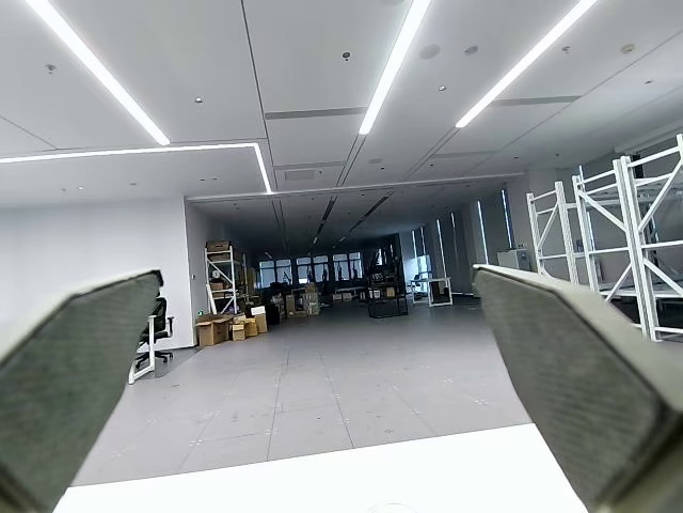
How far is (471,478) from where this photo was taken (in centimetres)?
36.5

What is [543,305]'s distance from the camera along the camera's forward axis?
0.06 m

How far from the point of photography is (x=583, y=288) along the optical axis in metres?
0.06

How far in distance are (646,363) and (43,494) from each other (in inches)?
3.88

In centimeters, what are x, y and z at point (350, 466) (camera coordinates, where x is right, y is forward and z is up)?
(1.5, 41.0, -24.8)

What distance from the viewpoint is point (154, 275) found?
8.8 cm

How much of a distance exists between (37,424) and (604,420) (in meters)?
0.09

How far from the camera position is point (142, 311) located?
83 mm

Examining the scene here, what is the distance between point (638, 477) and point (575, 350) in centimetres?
1.9

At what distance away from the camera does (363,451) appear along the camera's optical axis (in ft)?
1.45

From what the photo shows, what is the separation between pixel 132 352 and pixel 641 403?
0.327ft

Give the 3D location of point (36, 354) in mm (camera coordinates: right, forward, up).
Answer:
(-49, 52, -14)

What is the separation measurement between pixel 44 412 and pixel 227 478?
440 mm

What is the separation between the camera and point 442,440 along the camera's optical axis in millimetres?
448

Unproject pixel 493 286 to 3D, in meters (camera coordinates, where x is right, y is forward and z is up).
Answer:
(0.038, 0.079, -0.004)

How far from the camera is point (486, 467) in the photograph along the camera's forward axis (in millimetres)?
382

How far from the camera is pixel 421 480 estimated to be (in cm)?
36.9
